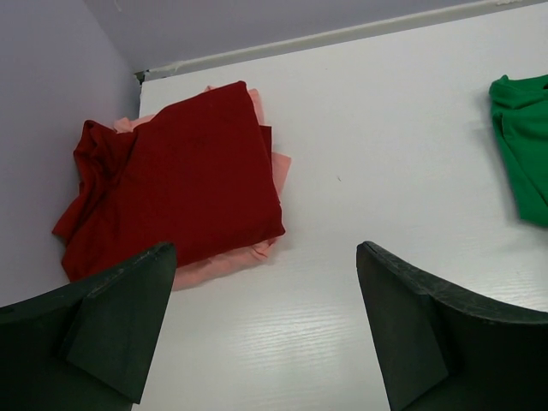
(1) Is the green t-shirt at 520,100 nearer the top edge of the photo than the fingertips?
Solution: yes
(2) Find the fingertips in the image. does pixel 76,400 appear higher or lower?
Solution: lower
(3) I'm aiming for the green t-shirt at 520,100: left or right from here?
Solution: right
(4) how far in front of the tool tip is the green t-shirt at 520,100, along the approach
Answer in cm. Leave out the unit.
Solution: 28.4
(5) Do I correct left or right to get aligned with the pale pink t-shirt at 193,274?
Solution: left
